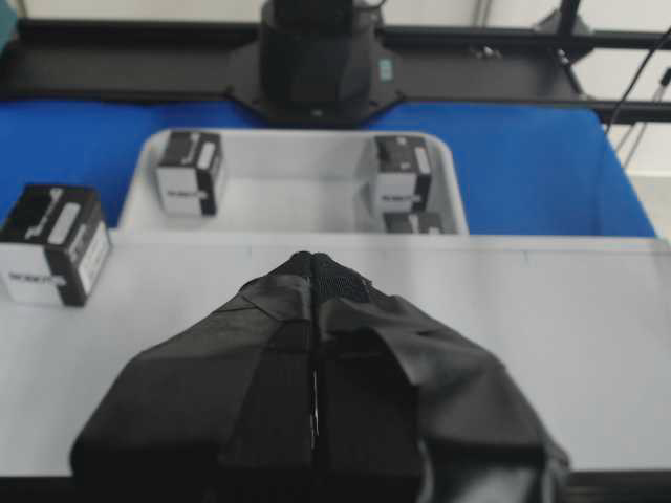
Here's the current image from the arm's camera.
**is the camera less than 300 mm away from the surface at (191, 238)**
no

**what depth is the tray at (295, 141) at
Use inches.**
25.5

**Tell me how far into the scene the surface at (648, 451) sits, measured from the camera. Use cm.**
37.9

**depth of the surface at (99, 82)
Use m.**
0.783

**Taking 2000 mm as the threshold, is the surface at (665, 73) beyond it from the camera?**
no

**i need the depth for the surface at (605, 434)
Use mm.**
387

